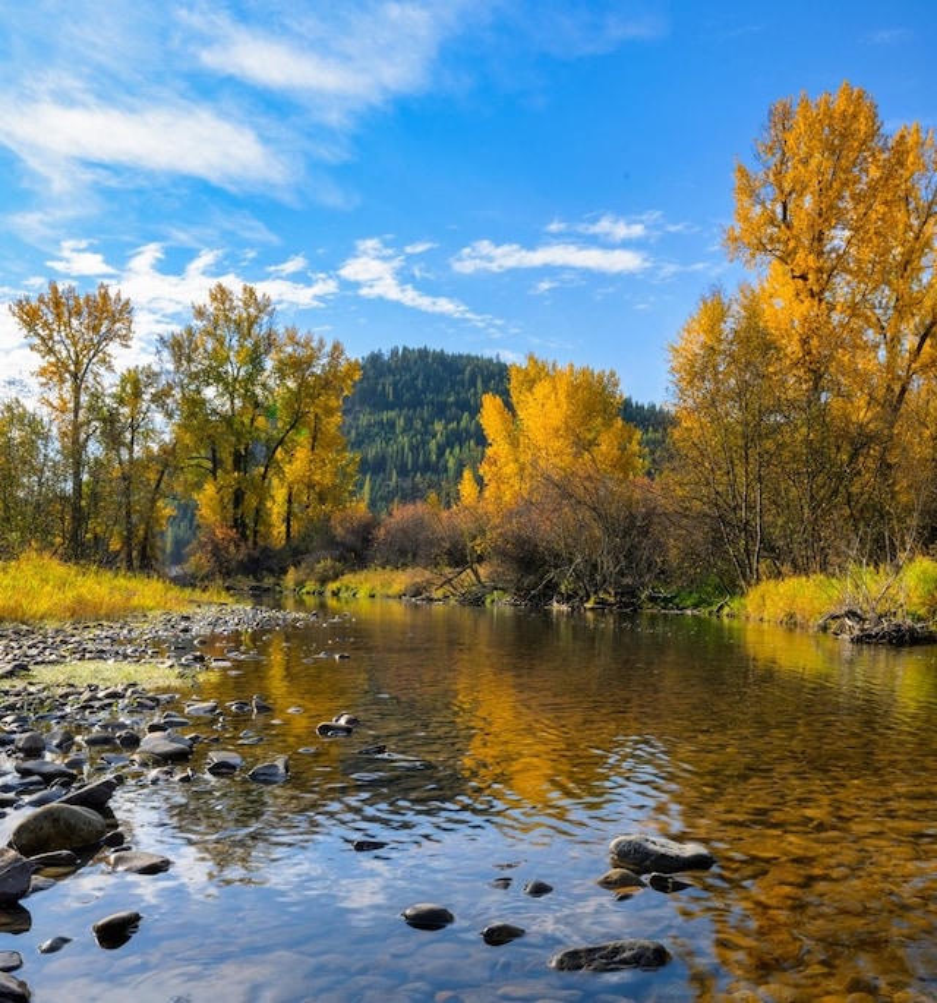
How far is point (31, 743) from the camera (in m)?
5.61
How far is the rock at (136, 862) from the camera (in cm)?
364.6
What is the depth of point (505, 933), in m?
3.02
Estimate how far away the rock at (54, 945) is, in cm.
286.5
